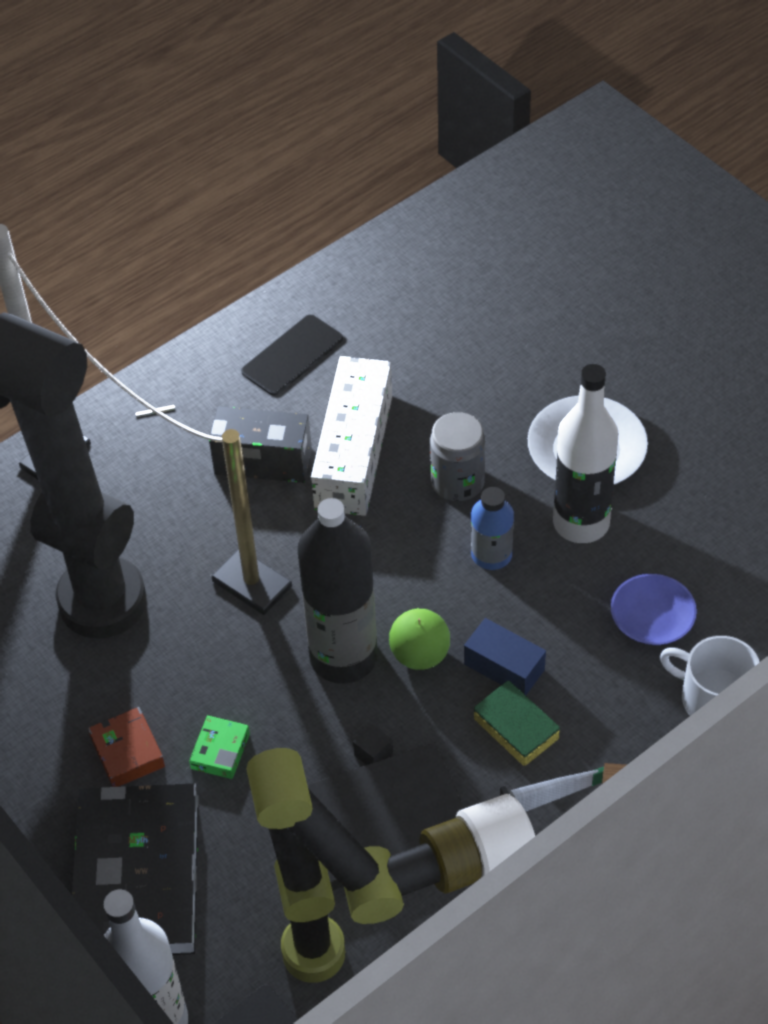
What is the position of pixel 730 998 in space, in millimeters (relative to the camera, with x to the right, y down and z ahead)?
(436, 612, 2503)

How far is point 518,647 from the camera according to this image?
8.183ft

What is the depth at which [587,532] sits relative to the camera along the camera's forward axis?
262.4 cm

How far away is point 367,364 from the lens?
274.7 cm

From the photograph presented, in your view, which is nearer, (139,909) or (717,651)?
(139,909)

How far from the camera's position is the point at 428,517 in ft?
8.782

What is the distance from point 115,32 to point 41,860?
279.3 cm

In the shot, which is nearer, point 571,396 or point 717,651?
point 717,651

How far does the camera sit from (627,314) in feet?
9.468

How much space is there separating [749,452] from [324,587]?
27.66 inches

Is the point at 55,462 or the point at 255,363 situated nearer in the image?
the point at 55,462

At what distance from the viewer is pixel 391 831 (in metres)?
2.370

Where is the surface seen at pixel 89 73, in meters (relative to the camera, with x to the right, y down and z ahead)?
(-0.617, -0.918, 4.166)

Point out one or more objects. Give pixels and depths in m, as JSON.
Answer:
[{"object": "bowl", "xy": [653, 609], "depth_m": 2.572}]

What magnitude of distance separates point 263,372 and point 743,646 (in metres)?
0.808

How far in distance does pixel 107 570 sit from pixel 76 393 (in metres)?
0.350

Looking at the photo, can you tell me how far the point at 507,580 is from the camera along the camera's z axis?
261.1cm

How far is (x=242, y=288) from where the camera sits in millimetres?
3783
